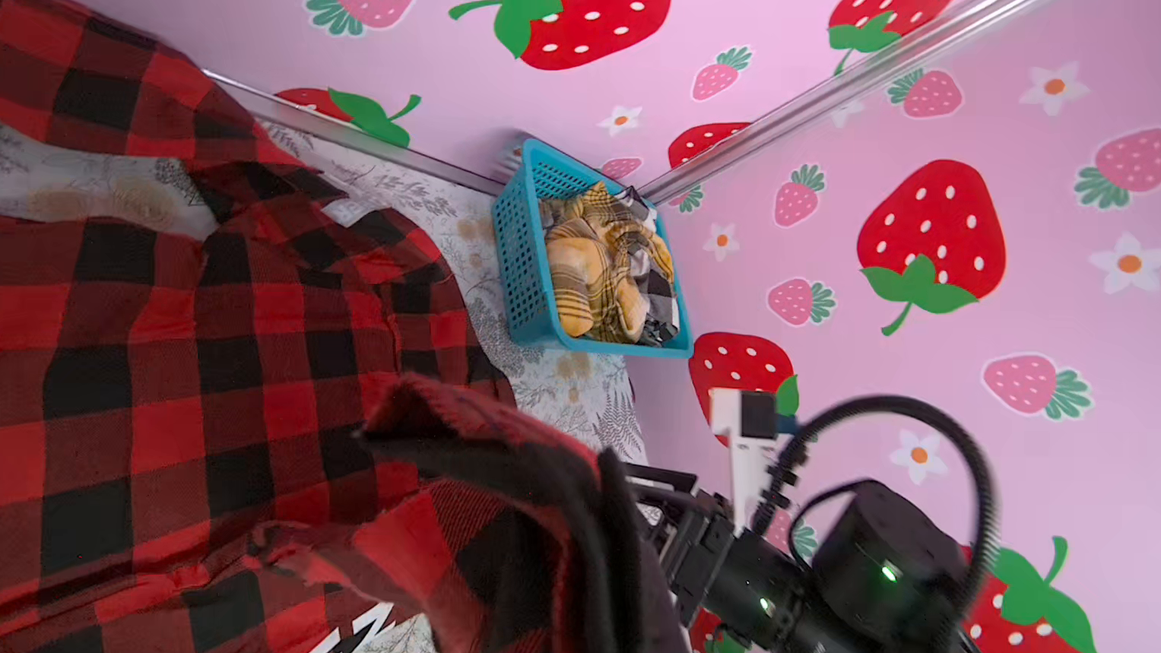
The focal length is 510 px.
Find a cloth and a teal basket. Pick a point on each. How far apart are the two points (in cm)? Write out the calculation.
Cloth: at (607, 253), depth ≈ 67.4 cm
Teal basket: at (552, 174), depth ≈ 68.9 cm
Difference across the image ≈ 12.6 cm
Depth difference = 68.9 - 67.4 = 1.5 cm
Total distance = √(difference across the image² + depth difference²) = √(12.6² + 1.5²) = 12.7 cm
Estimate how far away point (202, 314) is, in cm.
37.8
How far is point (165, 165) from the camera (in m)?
0.404
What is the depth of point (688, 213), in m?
0.856
